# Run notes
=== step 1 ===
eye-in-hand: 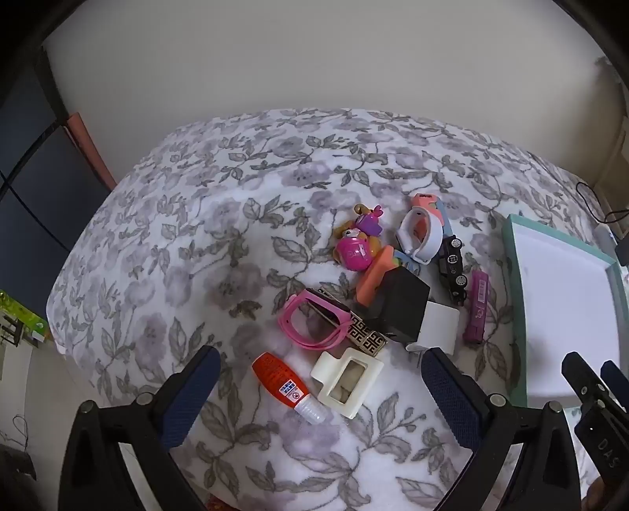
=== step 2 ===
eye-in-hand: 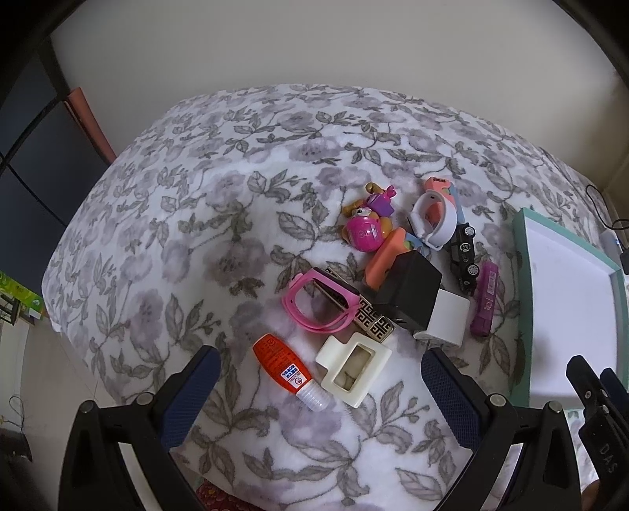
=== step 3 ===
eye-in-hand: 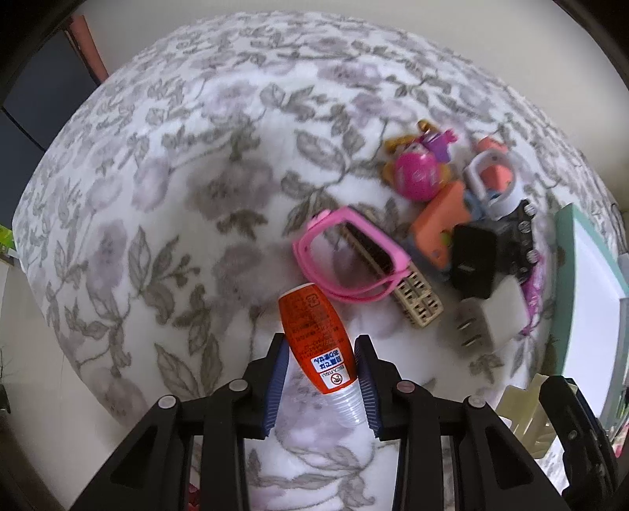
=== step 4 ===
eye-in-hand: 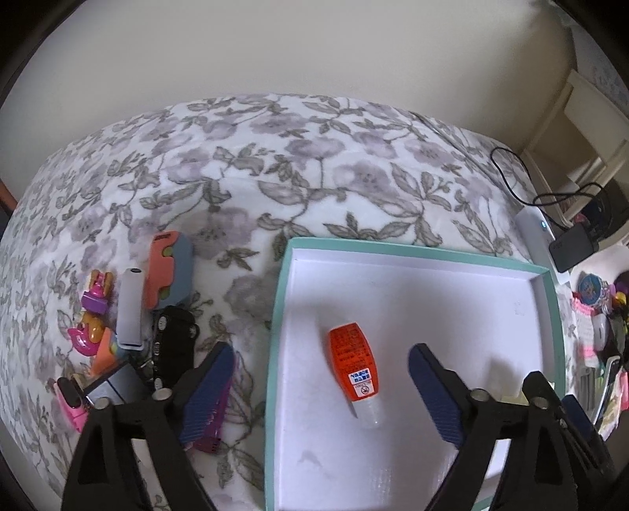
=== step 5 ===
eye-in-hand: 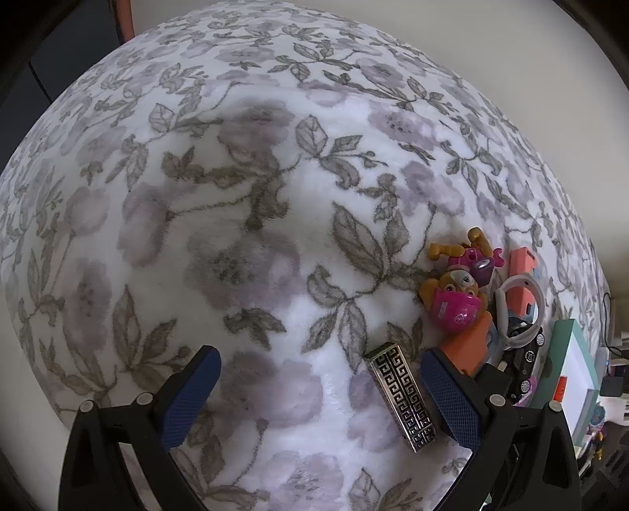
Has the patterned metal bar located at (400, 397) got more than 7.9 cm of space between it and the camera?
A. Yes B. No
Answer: A
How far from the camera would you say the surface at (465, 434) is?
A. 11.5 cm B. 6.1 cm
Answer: B
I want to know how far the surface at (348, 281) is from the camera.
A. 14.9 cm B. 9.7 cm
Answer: A
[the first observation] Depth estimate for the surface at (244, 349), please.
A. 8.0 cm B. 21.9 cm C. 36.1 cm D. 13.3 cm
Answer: B
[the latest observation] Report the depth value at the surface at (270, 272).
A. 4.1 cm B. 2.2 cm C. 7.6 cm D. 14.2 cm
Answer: D
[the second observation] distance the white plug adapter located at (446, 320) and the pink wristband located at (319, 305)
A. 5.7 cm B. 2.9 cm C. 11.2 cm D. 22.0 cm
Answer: C
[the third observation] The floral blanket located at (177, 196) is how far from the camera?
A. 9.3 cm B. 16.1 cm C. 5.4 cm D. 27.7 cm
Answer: B
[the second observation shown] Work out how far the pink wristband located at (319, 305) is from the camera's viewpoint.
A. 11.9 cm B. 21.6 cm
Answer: B
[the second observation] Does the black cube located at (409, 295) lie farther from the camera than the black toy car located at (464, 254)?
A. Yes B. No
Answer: B
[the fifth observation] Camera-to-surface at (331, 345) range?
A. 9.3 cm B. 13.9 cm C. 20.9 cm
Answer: B
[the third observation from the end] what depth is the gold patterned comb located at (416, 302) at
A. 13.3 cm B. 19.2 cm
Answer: A
